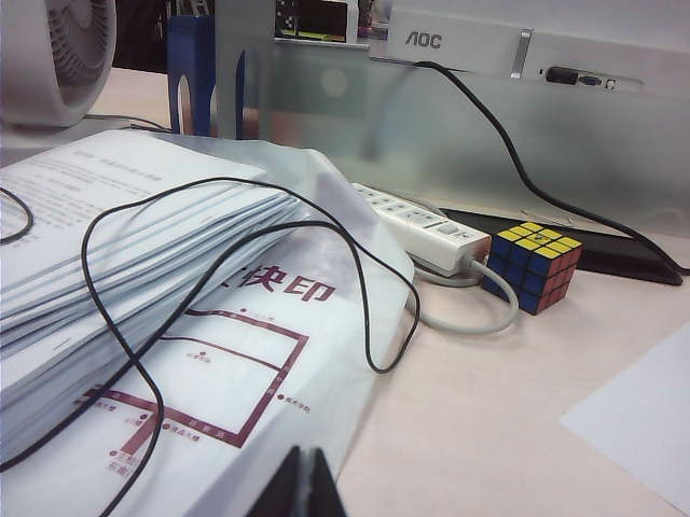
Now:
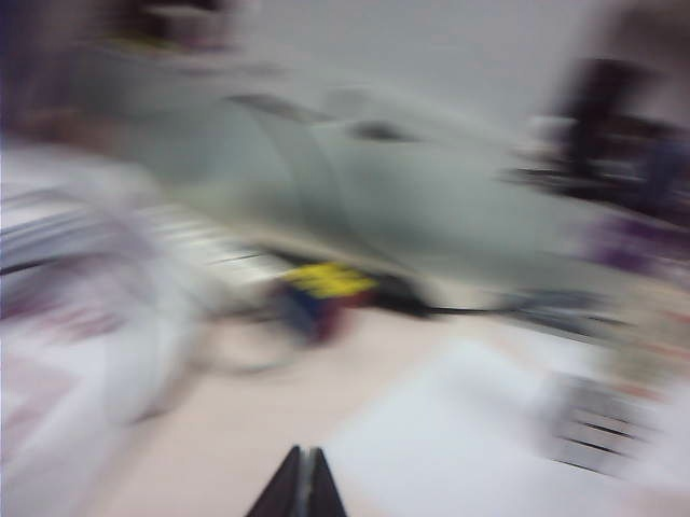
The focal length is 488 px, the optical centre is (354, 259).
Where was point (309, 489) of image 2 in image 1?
on the gripper
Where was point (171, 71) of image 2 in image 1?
[349, 51]
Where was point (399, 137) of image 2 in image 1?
[593, 77]
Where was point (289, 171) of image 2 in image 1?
[469, 133]
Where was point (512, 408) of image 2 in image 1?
out of view
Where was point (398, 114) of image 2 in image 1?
[590, 51]
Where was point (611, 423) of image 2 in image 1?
out of view
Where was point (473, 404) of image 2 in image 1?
out of view
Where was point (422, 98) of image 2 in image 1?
[619, 27]
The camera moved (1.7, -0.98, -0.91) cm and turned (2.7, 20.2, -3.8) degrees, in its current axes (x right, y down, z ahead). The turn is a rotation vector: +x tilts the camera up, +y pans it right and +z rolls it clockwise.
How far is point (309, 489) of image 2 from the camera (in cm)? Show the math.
Same point in image 1: it moves with the camera, so can't triangulate
Depth ≈ 8.6 cm
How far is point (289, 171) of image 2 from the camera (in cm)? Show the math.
Same point in image 1: (469, 133)
Lens distortion: small
With the camera's turn undone = (469, 133) rotated by (-2.7, -20.2, 3.8) degrees = (301, 162)
Disparity in x = 301 - 289 = 12 px
Pixels from centre = 301 - 354 = -53 px
Depth = (focal length × move right - pixels from centre × move ahead) / disparity = (488 × 1.7 - (-53) × (-0.91)) / 12 = (829.6 - 48.23) / 12 = 781.37 / 12 = 65.1 cm
